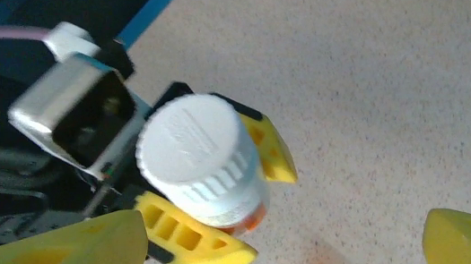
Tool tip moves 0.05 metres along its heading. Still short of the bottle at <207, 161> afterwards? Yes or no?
No
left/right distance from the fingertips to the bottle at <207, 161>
Probably 27 millimetres left.
